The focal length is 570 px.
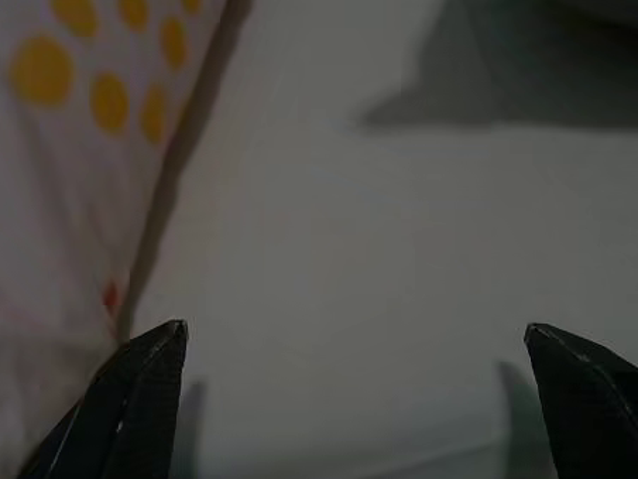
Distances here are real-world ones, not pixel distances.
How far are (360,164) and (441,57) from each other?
0.214 feet

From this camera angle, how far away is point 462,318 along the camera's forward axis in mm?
156

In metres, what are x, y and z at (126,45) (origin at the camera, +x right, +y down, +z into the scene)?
(-0.058, -0.058, 0.172)

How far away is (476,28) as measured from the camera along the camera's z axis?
237 millimetres

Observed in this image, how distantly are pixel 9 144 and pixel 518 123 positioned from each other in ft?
0.516

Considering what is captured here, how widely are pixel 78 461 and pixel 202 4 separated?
18.0 cm

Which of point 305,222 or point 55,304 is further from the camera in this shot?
point 305,222

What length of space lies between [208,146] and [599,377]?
6.37 inches

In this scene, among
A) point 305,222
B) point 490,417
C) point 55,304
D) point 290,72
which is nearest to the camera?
point 55,304

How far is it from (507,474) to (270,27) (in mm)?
207

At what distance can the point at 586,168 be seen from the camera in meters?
0.183

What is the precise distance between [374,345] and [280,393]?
29mm

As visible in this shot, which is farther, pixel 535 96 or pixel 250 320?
pixel 535 96

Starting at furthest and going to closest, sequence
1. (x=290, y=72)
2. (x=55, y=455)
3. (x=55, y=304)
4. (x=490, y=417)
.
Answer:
(x=290, y=72) > (x=490, y=417) > (x=55, y=304) > (x=55, y=455)

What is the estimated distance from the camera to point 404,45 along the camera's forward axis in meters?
0.237

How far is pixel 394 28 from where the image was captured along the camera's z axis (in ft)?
0.809

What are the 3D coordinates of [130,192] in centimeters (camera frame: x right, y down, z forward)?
(-5.5, -1.3, 16.5)

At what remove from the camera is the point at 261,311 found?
165 millimetres

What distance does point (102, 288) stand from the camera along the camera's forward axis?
14.6 centimetres

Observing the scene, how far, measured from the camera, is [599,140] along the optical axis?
0.189 meters

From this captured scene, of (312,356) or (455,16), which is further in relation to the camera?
(455,16)

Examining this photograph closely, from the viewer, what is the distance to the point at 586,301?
155 mm

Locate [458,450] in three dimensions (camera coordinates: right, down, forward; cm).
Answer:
(3.6, 5.5, 14.5)
